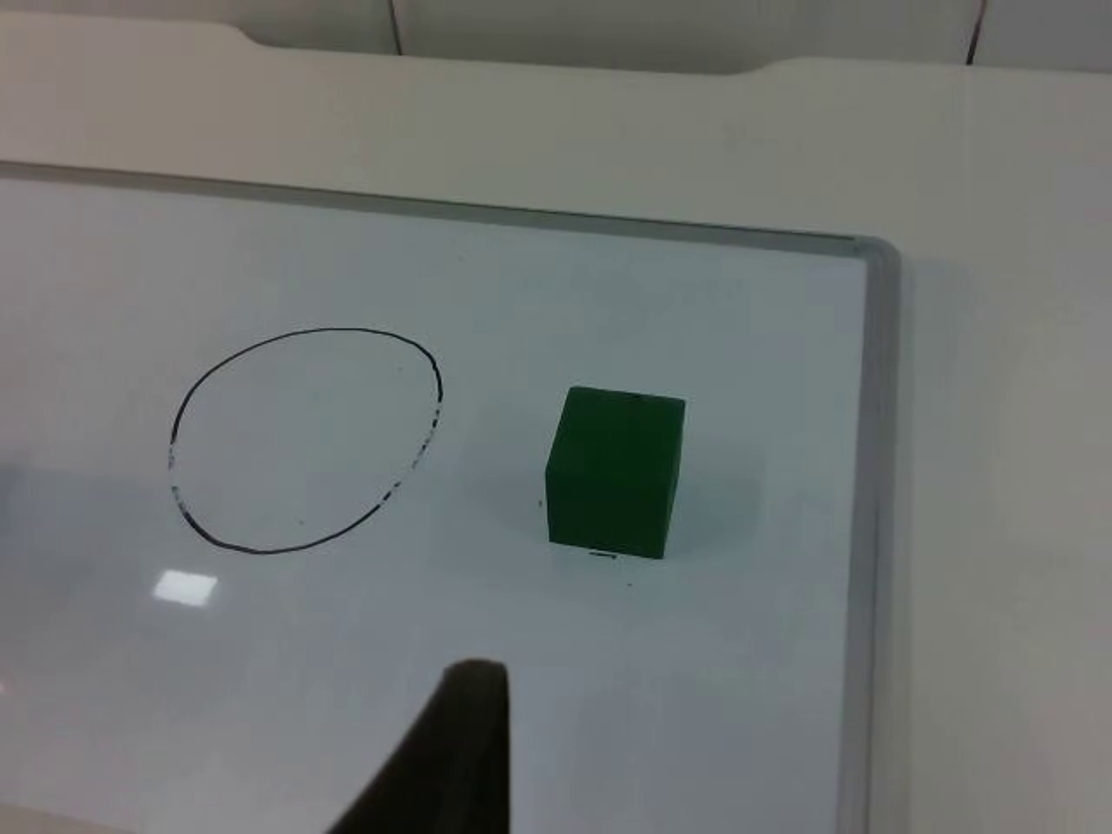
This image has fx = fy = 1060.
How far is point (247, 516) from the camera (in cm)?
46.9
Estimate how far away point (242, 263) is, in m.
0.588
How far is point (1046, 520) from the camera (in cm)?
44.7
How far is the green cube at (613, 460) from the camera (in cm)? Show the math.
Physical span ≈ 6.9 cm
Edges: (602, 553), (622, 391)
Apparent span = √((622 − 602)² + (553 − 391)²) = 163 px
Distance = focal length × physical span ÷ apparent span = 1060 × 6.9 ÷ 163 = 44.9 cm
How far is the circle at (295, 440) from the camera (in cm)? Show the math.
Physical span ≈ 12.6 cm
Edges: (169, 462), (438, 417)
Apparent span = √((438 − 169)² + (462 − 417)²) = 273 px
Distance = focal length × physical span ÷ apparent span = 1060 × 12.6 ÷ 273 = 48.9 cm
